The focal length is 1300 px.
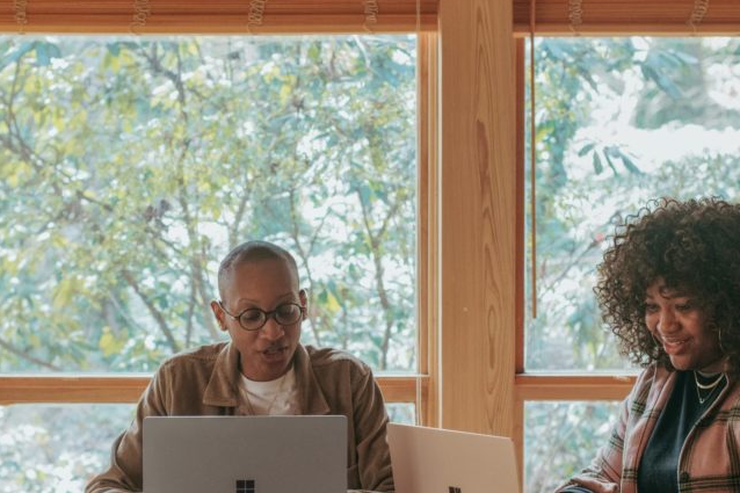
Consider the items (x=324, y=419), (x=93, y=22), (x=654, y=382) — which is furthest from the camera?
(x=93, y=22)

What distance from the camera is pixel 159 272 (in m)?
3.30

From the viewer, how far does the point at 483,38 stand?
3218 millimetres

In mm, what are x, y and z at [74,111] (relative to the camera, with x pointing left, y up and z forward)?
(754, 344, 3297)

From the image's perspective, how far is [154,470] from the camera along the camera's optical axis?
205 cm

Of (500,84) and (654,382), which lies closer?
(654,382)

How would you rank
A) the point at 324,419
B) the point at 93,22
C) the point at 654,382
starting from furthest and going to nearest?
the point at 93,22 > the point at 654,382 > the point at 324,419

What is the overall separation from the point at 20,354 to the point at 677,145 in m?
1.77

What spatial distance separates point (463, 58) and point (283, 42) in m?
0.46

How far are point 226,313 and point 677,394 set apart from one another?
91 centimetres

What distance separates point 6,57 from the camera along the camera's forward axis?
3.28 meters

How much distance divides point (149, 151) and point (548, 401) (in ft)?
3.95

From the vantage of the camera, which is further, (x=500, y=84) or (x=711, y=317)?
(x=500, y=84)

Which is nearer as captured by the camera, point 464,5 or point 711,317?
point 711,317

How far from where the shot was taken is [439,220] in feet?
10.6

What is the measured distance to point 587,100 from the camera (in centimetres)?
338

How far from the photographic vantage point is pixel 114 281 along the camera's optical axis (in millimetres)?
3289

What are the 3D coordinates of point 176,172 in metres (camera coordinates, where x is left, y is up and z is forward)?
(0.49, 0.19, 3.31)

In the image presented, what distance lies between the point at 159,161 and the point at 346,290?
1.91 feet

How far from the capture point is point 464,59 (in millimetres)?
3210

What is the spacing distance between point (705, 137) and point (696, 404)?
1089 mm

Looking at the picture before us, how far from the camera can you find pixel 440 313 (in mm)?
3199

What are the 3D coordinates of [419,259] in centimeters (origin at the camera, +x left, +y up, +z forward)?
(-12, -3, 330)
